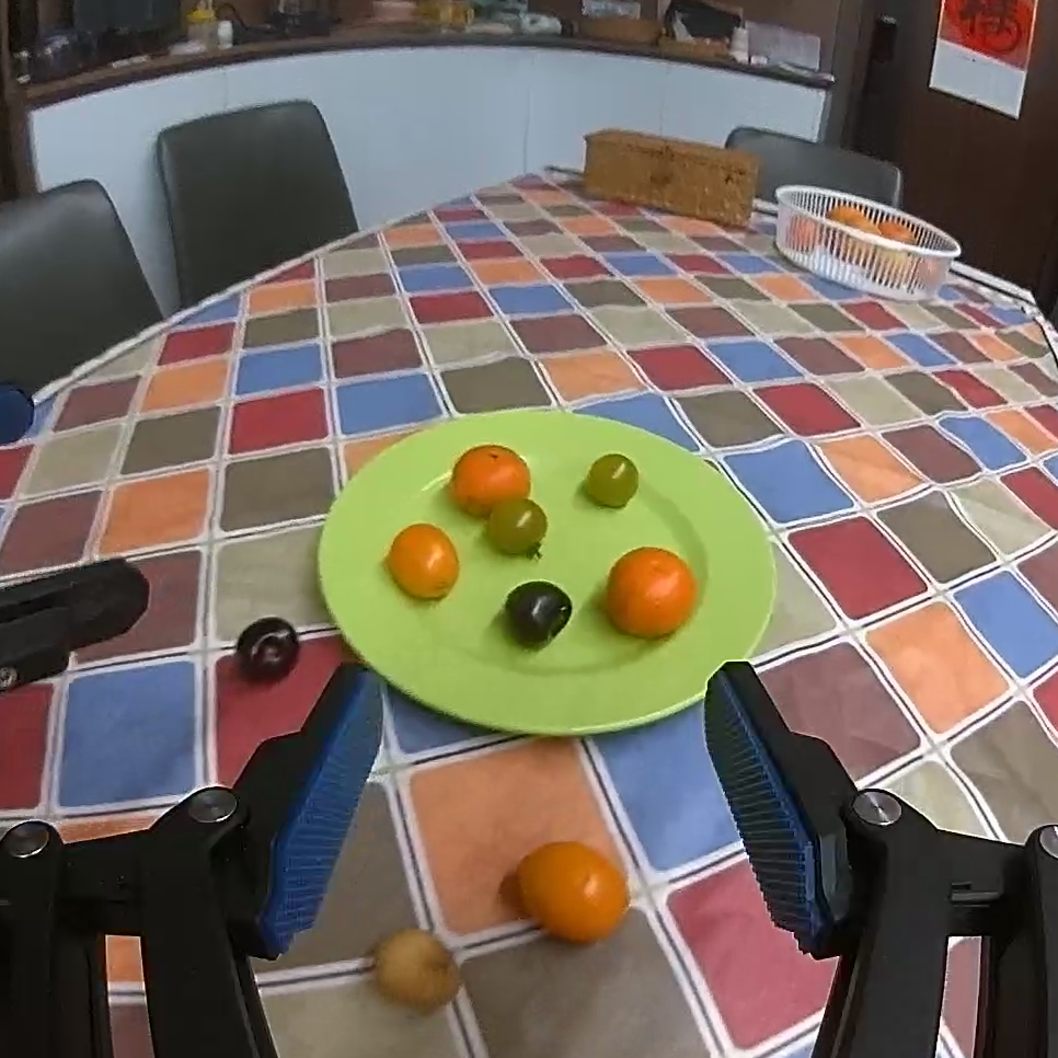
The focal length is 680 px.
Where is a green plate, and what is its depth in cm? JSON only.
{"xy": [451, 654], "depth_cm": 27.5}
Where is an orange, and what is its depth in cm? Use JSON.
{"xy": [652, 589], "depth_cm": 28.0}
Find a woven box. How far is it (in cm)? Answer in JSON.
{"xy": [694, 179], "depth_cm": 87.6}
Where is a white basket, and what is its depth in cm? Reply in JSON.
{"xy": [895, 268], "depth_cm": 72.7}
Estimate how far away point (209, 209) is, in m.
0.949
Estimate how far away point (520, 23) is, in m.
1.803
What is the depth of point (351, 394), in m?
0.457
